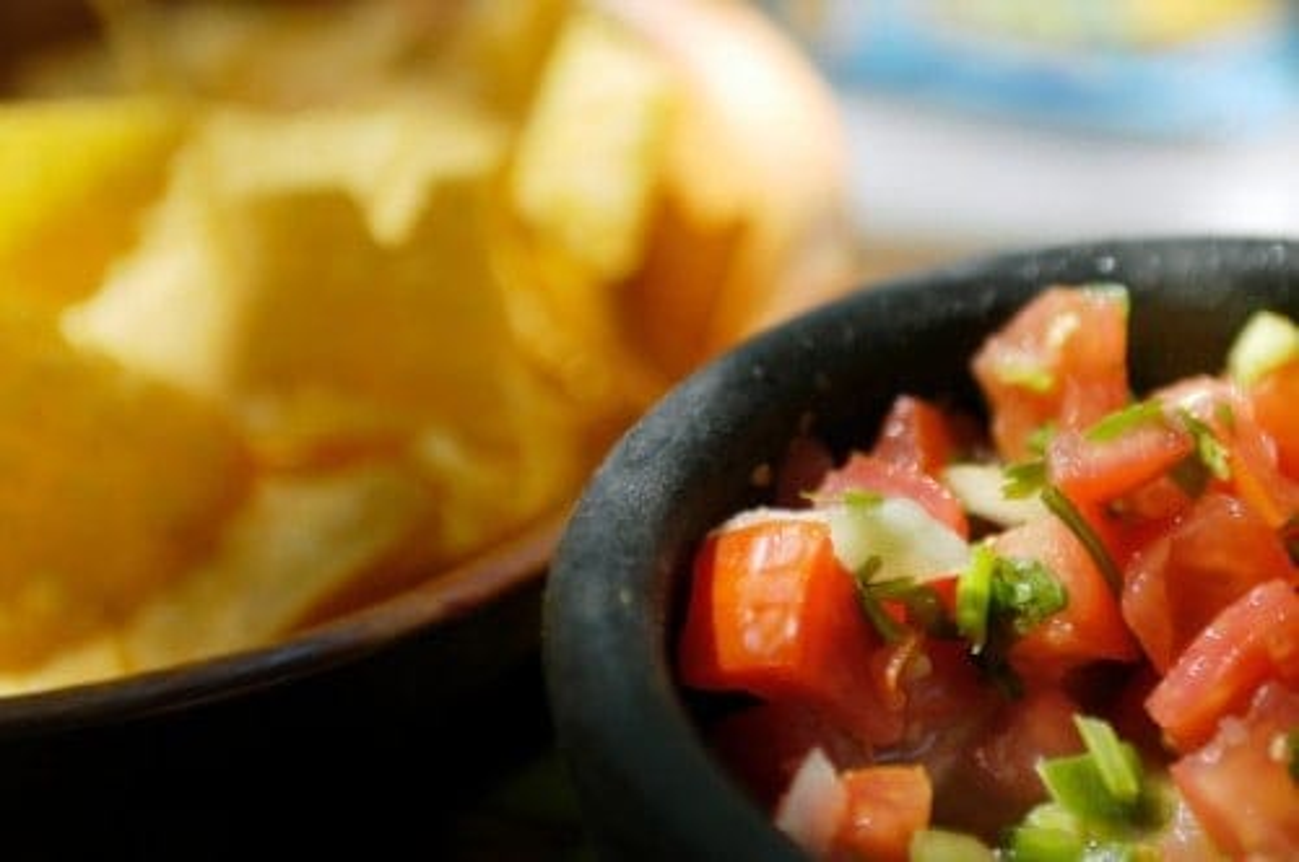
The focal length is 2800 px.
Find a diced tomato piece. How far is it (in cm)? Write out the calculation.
Location: (783, 624)
Edge pixels: (702, 546), (895, 736)
Size in the image = sqrt((895 - 702)**2 + (736 - 546)**2) = 271 px
Real size ~ 2.1 cm
Depth = focal length * real size / size in the image = 2800 * 2.1 / 271 = 21.7 cm
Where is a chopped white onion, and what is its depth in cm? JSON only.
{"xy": [991, 494], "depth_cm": 23.1}
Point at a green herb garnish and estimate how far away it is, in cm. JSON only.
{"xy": [1004, 608], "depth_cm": 21.7}
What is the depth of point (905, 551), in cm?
22.1
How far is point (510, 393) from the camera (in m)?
0.299
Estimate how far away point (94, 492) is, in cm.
27.4
